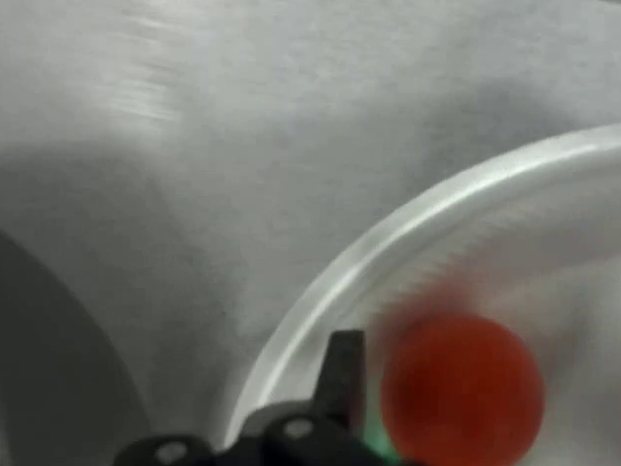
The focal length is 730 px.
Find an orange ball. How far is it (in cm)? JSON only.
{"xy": [460, 389], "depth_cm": 17.8}
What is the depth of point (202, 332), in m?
0.205
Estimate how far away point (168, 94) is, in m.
0.187
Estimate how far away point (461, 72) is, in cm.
18.5
